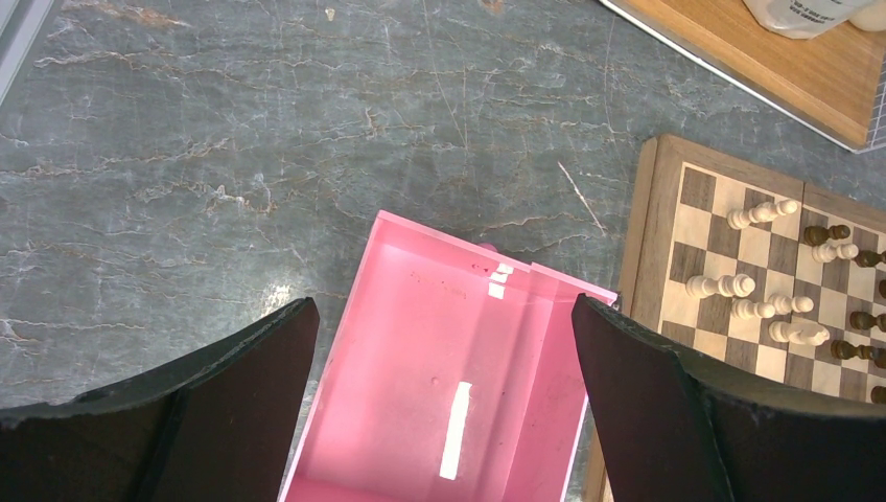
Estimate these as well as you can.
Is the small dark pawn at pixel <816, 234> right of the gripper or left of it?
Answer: Right
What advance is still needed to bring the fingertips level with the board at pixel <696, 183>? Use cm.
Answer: 18.4 centimeters
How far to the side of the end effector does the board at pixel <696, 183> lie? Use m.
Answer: Right: 0.196 meters
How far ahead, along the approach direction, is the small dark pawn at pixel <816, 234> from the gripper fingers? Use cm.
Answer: 16.6 centimeters
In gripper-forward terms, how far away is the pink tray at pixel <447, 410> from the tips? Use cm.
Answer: 3.1 centimeters
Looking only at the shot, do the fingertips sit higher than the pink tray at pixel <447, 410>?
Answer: Yes
